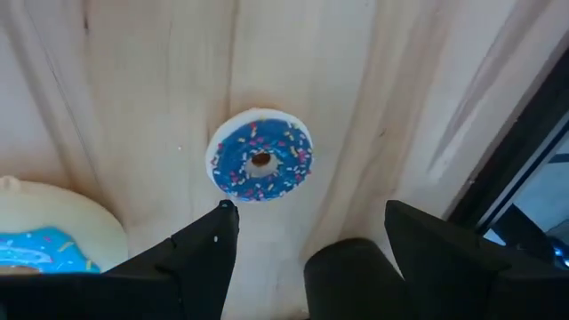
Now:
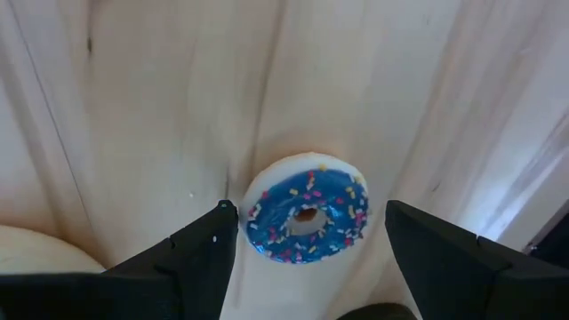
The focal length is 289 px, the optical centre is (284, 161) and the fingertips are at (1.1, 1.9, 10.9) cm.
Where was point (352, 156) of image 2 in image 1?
[305, 109]
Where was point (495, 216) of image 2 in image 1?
[437, 155]
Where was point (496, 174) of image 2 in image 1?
[432, 118]
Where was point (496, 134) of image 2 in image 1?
[427, 84]
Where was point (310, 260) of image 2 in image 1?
[272, 197]
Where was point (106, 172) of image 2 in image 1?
[107, 133]
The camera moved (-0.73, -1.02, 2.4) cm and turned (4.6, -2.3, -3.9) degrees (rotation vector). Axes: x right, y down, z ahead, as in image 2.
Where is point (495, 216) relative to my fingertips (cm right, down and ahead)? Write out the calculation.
In image 1: (437, 155)
Lens distortion: small
Corrected for the turn = (437, 155) rotated by (-4.6, 2.3, 3.9) degrees = (452, 189)
Shift in x = 452 - 495 = -43 px
Pixels from centre = 452 - 284 = 168 px
Depth = (focal length * move right - pixels from centre * move ahead) / shift = (289 * (-0.73) - 168 * 2.4) / (-43) = (-210.97 - 403.2) / (-43) = -614.17 / (-43) = 14.3 cm
Right of the camera: about 10.6 cm
Down from the camera: about 2.8 cm
From the fingertips = (right, down, depth) - fingertips = (10.6, 2.8, 14.3) - (1.1, 1.9, 10.9) = (9.5, 0.9, 3.4) cm
If I closed now, would that point be between the fingertips? no
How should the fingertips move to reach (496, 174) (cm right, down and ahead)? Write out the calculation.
In image 1: (432, 118)
Lens distortion: small
Corrected for the turn = (432, 118) rotated by (-4.6, 2.3, 3.9) degrees = (448, 151)
Shift in x = 448 - 496 = -48 px
Pixels from centre = 448 - 284 = 164 px
Depth = (focal length * move right - pixels from centre * move ahead) / shift = (289 * (-0.73) - 164 * 2.4) / (-48) = (-210.97 - 393.6) / (-48) = -604.57 / (-48) = 12.6 cm
Right of the camera = (x - centre x) * depth / focal length = (496 - 284) * 12.6 / 289 = 9.2 cm
Down from the camera = (y - centre y) * depth / focal length = (174 - 161) * 12.6 / 289 = 0.6 cm
From the fingertips = (right, down, depth) - fingertips = (9.2, 0.6, 12.6) - (1.1, 1.9, 10.9) = (8.1, -1.3, 1.7) cm
If I closed now, would that point be between the fingertips? no
